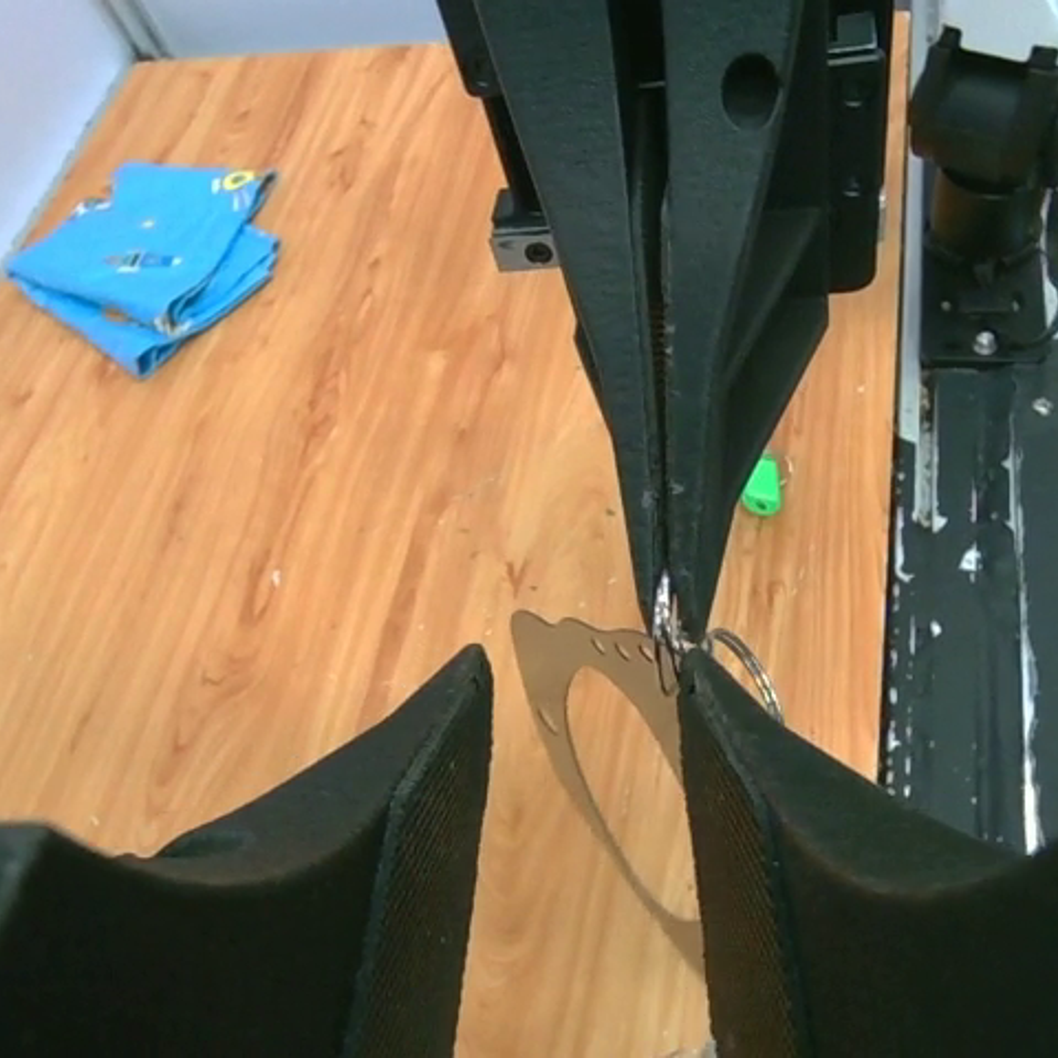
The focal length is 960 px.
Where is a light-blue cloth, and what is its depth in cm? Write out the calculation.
Position in the image: (157, 254)
Opposite edges: (71, 326), (255, 173)
Size in pixels = √((255 − 71)² + (326 − 173)²) = 239 px
Real size ≈ 18.8 cm
Distance = focal length × real size / size in pixels = 960 × 18.8 / 239 = 75.5 cm
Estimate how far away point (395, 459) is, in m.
0.604
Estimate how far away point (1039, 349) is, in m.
0.551
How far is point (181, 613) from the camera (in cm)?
57.8
